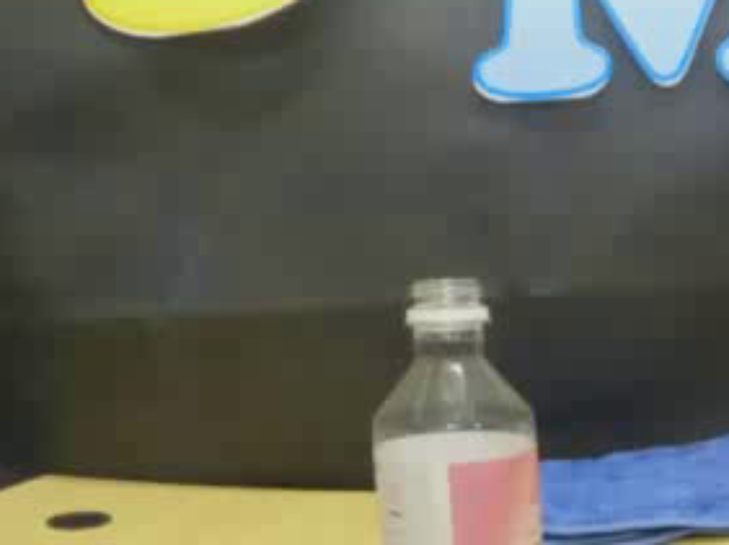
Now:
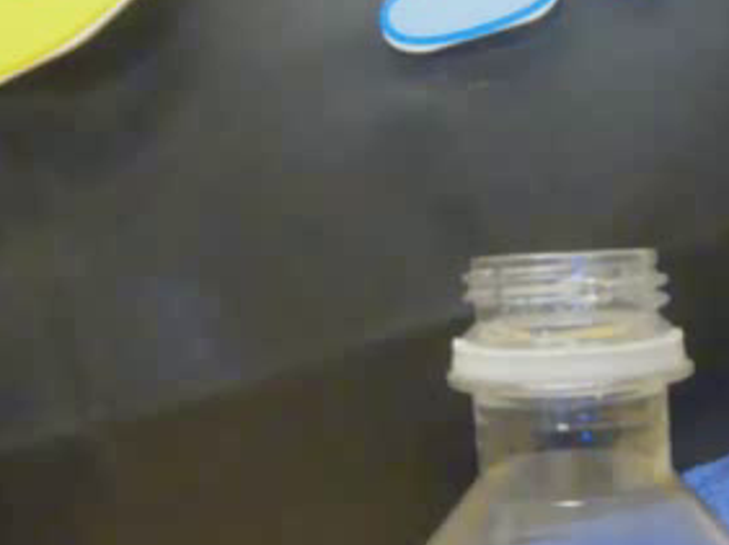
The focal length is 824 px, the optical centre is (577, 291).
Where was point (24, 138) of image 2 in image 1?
[174, 81]
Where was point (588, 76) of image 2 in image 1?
[610, 147]
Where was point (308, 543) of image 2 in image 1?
[297, 449]
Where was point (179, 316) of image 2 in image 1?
[257, 251]
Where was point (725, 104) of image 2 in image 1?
[705, 187]
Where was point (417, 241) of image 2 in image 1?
[452, 239]
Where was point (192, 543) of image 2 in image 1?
[202, 431]
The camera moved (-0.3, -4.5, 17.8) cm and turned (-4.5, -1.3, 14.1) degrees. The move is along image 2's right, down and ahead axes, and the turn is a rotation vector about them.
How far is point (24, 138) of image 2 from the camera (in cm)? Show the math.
In image 1: (174, 81)
Lens distortion: too large to triangulate
Depth by eye ~ 51.1 cm
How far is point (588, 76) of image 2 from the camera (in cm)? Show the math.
In image 1: (610, 147)
Lens distortion: too large to triangulate
Depth by eye ~ 51.3 cm
